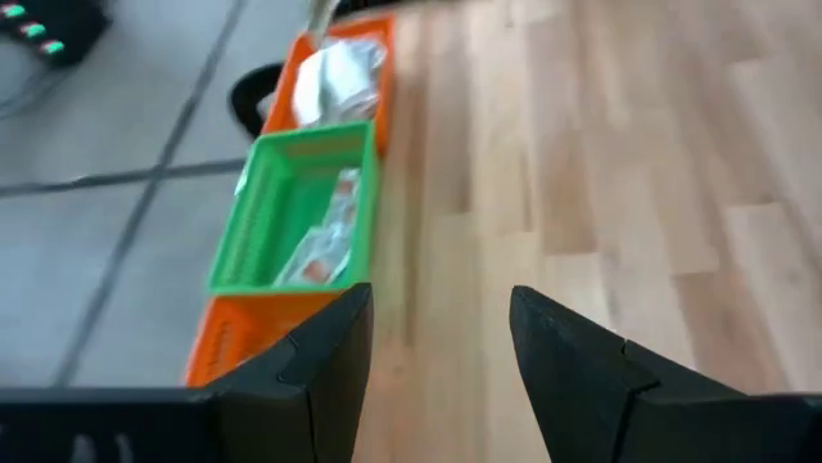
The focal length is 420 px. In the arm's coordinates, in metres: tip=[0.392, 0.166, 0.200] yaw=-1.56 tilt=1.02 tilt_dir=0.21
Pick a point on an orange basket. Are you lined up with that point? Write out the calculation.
Orange basket: at (378, 26)
Going straight down, the gripper lands at: (523, 440)
Gap right in the image ≈ -0.079 m
Gap up in the image ≈ 0.373 m
Image right, in the arm's axes = (cos(yaw), sin(yaw)) = (cos(-1.56), sin(-1.56)) = (0.011, -1.000)
Image up, in the arm's axes = (-sin(yaw), cos(yaw)) = (1.000, 0.011)
Move = gap right × image right + gap up × image up = -0.079 × (0.011, -1.000) + 0.373 × (1.000, 0.011) = (0.372, 0.083) m
New position = tip + move = (0.392, 0.166) + (0.372, 0.083) = (0.764, 0.249) m
Distance to move = √(0.372² + 0.083²) = 0.381 m
Lined up (within 0.02 m)? 0.381 ≥ 0.02, so no
